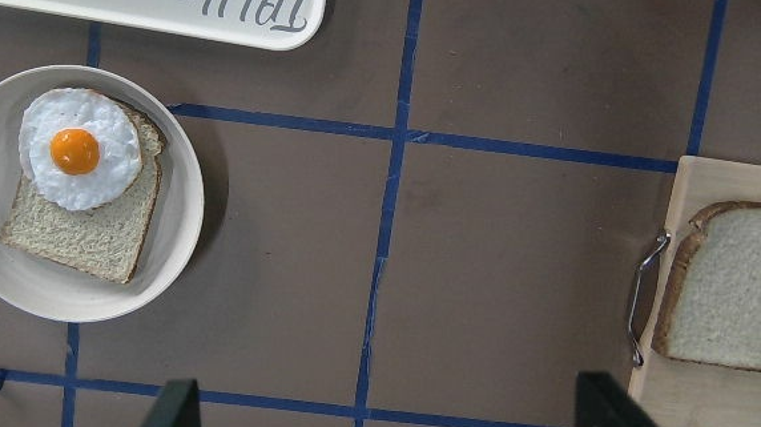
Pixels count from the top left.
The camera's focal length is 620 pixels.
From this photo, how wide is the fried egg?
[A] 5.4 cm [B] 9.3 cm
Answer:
B
